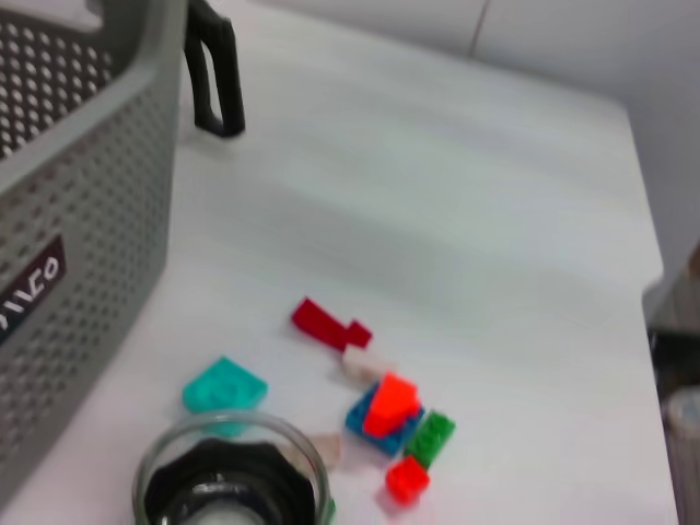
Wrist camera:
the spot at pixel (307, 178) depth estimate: 0.546 m
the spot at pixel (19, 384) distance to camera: 0.256 m
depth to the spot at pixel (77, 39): 0.375 m
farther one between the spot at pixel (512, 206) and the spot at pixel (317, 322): The spot at pixel (512, 206)
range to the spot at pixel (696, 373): 1.356 m
